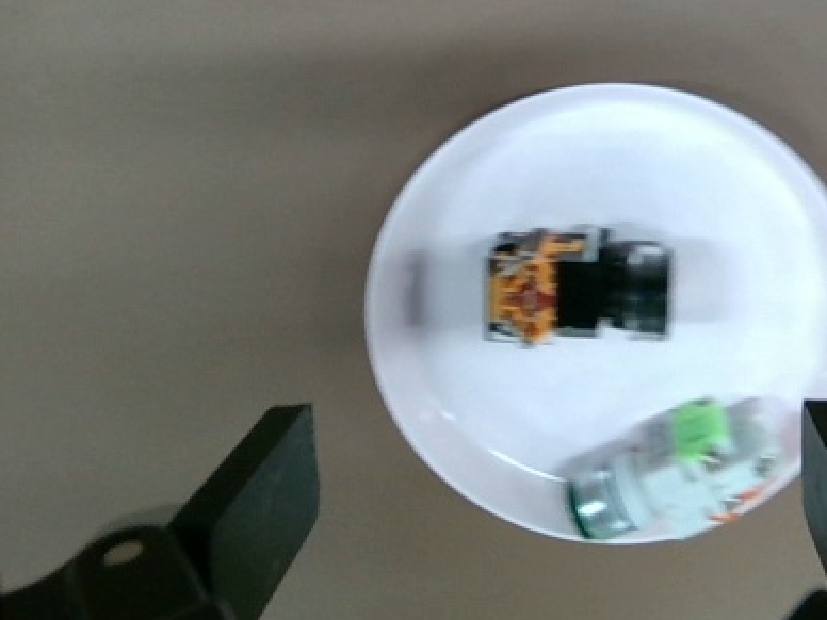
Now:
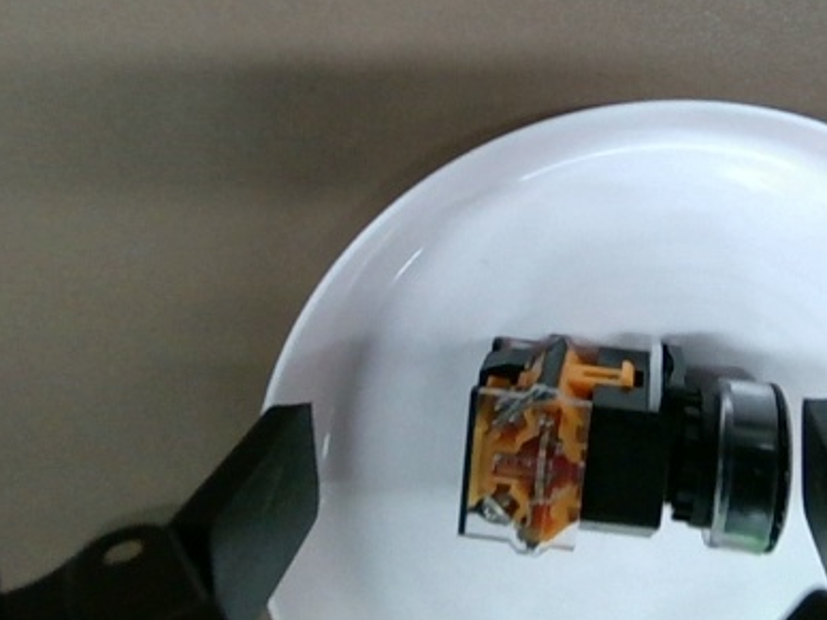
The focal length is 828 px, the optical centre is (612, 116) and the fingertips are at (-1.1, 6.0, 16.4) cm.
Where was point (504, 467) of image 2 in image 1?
[508, 300]
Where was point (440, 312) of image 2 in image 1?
[467, 219]
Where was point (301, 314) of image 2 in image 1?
[384, 225]
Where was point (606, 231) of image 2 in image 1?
[562, 163]
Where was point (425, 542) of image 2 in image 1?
[467, 349]
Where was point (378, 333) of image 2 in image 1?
[431, 234]
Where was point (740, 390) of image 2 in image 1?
[647, 251]
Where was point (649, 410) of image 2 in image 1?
[590, 261]
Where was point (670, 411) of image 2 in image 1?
[603, 262]
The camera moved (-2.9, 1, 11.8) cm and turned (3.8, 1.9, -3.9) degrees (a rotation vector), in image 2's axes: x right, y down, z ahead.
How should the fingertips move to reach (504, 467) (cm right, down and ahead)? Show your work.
Same point in image 1: (508, 300)
Lens distortion: small
With the camera's turn undone = (508, 300) rotated by (-3.8, -1.9, 3.9) degrees = (464, 351)
Disparity in y = 351 - 467 = -116 px
Pixels from centre = 351 - 116 = 235 px
Depth = (focal length · move down - pixels from centre · move ahead) / disparity = (828 · 1 - 235 · 11.8) / (-116) = (828 - 2773) / (-116) = -1945 / (-116) = 16.8 cm
Right of the camera = (x - centre x) · depth / focal length = (504 - 612) · 16.8 / 828 = -2.2 cm
Down from the camera = (y - centre y) · depth / focal length = (467 - 116) · 16.8 / 828 = 7.1 cm
Offset = (right, down, depth) - fingertips = (-2.2, 7.1, 16.8) - (-1.1, 6.0, 16.4) = (-1.1, 1.1, 0.4) cm
Between the fingers? maybe
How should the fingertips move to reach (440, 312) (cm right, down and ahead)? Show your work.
Same point in image 1: (467, 219)
Lens distortion: small
With the camera's turn undone = (467, 219) rotated by (-3.8, -1.9, 3.9) degrees = (428, 265)
Disparity in y = 265 - 312 = -47 px
Pixels from centre = 265 - 116 = 149 px
Depth = (focal length · move down - pixels from centre · move ahead) / disparity = (828 · 1 - 149 · 11.8) / (-47) = (828 - 1758.2) / (-47) = -930.2 / (-47) = 19.8 cm
Right of the camera = (x - centre x) · depth / focal length = (440 - 612) · 19.8 / 828 = -4.1 cm
Down from the camera = (y - centre y) · depth / focal length = (312 - 116) · 19.8 / 828 = 4.7 cm
Offset = (right, down, depth) - fingertips = (-4.1, 4.7, 19.8) - (-1.1, 6.0, 16.4) = (-3.0, -1.3, 3.4) cm
Between the fingers? no
